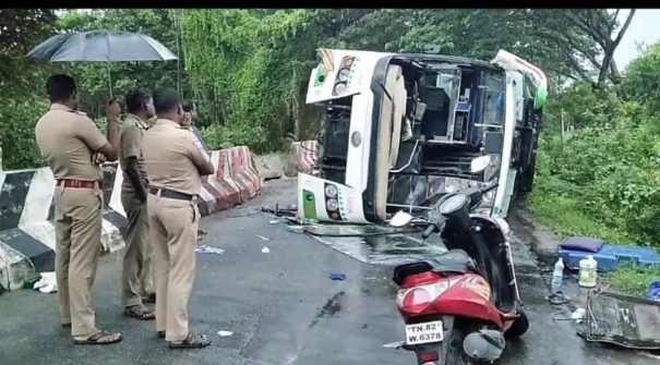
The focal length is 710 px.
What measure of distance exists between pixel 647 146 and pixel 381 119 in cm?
621

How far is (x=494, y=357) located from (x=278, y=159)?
16.4m

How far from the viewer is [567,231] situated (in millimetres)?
10180

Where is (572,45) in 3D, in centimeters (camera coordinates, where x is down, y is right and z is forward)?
(-445, 784, 2294)

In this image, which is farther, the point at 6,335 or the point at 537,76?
the point at 537,76

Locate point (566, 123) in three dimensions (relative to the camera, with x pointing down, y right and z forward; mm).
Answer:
(-1591, 6393, 19125)

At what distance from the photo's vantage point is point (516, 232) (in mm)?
10320

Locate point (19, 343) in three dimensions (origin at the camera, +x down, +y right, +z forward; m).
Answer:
(1.16, -2.24, 5.10)

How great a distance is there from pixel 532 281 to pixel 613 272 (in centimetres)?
85

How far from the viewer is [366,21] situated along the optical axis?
859 inches

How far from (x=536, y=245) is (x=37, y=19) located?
23.7 ft

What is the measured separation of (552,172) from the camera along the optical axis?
1461 cm

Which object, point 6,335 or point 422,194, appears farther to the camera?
point 422,194

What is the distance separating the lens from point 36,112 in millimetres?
11031

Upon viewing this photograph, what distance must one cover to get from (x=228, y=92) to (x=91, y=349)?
20.1m

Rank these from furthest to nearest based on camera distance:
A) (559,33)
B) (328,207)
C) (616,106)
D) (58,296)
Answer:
(559,33)
(616,106)
(328,207)
(58,296)

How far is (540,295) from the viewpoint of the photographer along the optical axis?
22.1ft

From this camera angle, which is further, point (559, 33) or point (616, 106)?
point (559, 33)

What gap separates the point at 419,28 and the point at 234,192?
9.48 meters

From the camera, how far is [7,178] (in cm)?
688

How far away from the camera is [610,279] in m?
7.18

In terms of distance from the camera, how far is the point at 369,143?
8.48 m

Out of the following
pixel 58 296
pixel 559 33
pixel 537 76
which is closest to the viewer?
pixel 58 296
